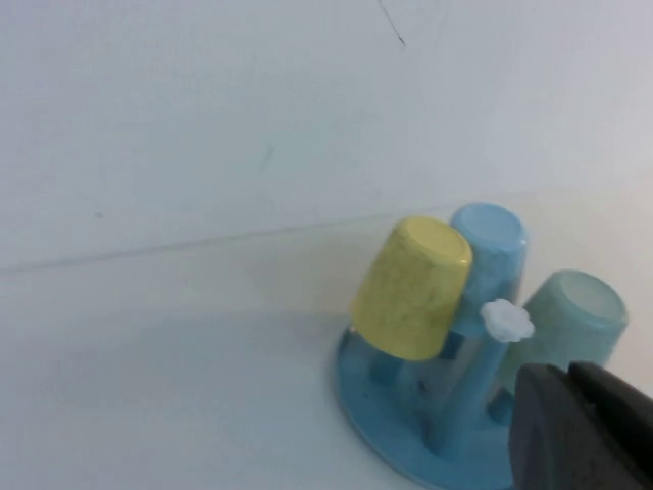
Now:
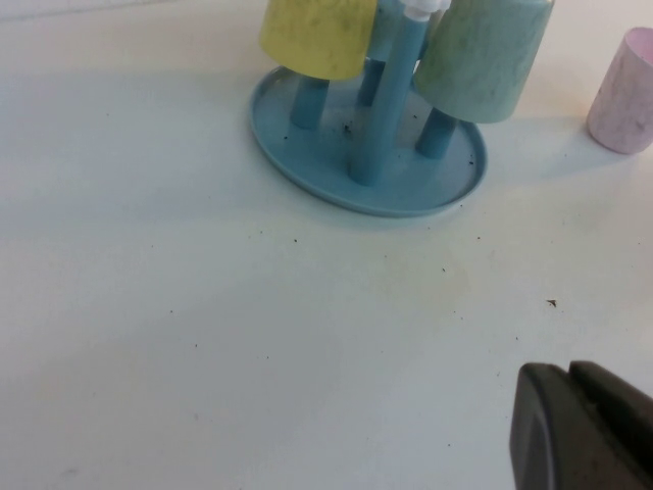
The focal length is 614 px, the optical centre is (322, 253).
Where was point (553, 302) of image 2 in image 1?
out of view
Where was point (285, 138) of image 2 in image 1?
[364, 394]
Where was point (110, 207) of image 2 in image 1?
[201, 468]
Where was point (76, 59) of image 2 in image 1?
[182, 296]
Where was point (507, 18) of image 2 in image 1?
[585, 336]
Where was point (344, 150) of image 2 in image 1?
[419, 410]
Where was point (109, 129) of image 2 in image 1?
[206, 375]
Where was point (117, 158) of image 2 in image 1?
[211, 410]
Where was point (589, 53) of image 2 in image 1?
out of view
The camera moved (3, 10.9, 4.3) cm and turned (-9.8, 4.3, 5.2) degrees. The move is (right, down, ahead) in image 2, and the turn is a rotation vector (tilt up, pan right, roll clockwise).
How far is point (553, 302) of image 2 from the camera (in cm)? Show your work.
Match in image 1: out of view, so can't triangulate
Estimated depth ≈ 41.1 cm
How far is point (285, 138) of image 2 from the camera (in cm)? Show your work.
Match in image 1: (364, 394)
Lens distortion: small
With the camera's turn undone = (364, 394) rotated by (9.8, -4.3, -5.2) degrees = (325, 284)
Shift in y = 284 - 138 = 146 px
Pixels from centre = 284 - 253 = 31 px
Depth = (focal length * move down - pixels from centre * move ahead) / shift = (614 * 10.9 - 31 * 4.3) / 146 = (6692.6 - 133.3) / 146 = 6559.3 / 146 = 44.9 cm
